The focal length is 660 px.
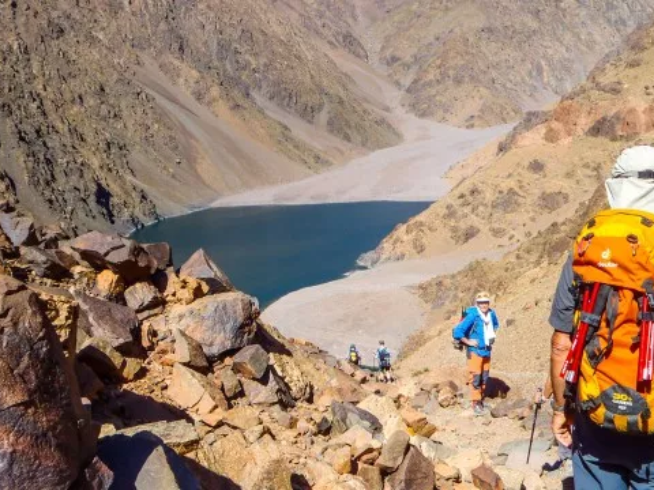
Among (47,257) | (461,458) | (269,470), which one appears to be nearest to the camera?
(269,470)

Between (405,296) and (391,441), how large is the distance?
127 ft

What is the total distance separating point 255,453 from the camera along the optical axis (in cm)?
538

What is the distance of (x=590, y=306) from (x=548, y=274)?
2175 centimetres

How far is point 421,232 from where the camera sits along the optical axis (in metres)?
59.8

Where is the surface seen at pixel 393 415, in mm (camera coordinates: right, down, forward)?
(811, 2095, 8020)

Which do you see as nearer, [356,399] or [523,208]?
[356,399]

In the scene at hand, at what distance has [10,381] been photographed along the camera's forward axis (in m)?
3.58

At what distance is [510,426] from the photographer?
9281mm

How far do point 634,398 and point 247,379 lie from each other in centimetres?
600

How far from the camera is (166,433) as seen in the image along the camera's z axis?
202 inches

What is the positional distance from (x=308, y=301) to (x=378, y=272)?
10.2 m

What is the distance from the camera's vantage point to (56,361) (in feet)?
12.8

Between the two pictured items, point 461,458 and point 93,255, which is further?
point 93,255

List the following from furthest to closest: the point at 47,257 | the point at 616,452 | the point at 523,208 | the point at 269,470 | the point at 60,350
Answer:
the point at 523,208, the point at 47,257, the point at 269,470, the point at 60,350, the point at 616,452

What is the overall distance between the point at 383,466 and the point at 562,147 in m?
61.3

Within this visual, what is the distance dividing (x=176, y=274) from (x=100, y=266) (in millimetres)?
1354

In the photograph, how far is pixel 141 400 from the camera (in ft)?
21.3

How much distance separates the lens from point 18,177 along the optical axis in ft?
262

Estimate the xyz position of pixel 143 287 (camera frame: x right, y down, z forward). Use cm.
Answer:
(-259, 61, 944)

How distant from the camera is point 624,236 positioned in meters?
2.92

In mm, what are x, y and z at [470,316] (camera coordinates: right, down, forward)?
(2142, 1066, 9700)

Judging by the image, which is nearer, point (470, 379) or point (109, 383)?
point (109, 383)
